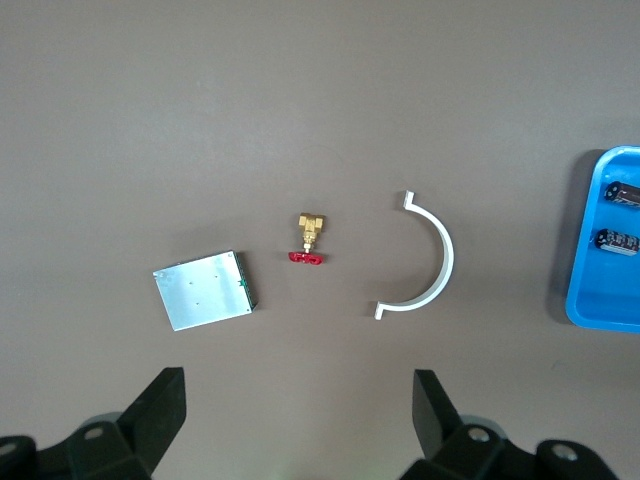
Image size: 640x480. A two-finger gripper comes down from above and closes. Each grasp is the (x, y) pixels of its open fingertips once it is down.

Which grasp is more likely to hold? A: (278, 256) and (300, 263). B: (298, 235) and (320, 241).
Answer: B

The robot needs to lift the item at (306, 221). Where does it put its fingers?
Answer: [[297, 235], [322, 240]]

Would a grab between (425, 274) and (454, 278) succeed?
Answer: Yes

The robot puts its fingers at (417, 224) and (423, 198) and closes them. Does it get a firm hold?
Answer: Yes

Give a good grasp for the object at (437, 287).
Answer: [[433, 265], [454, 269]]

